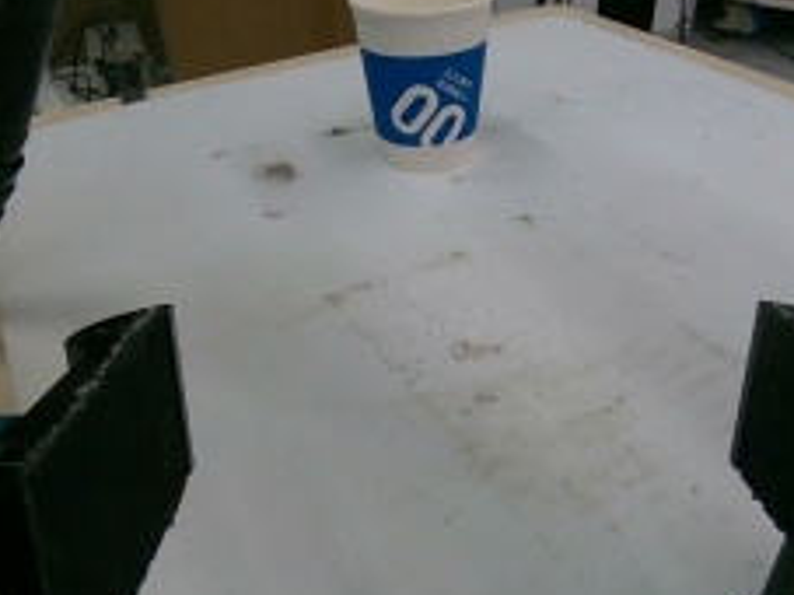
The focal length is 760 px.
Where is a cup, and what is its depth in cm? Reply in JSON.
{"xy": [421, 15], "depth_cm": 38.9}
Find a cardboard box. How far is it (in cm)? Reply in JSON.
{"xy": [246, 19], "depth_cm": 173.0}
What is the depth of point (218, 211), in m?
0.425
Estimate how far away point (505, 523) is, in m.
0.249
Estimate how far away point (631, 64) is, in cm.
57.9
